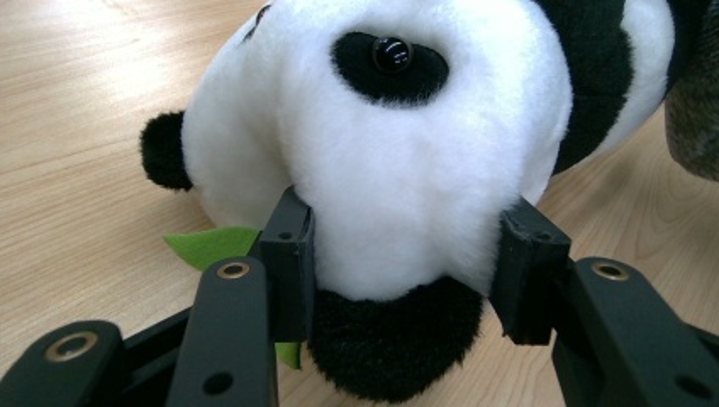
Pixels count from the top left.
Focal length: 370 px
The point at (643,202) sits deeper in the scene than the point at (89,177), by 2.9 in.
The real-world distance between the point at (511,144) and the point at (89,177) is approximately 6.8 in.
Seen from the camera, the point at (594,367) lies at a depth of 2.4 in.
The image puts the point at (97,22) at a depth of 8.6 in.
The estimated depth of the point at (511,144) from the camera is 3.2 in.
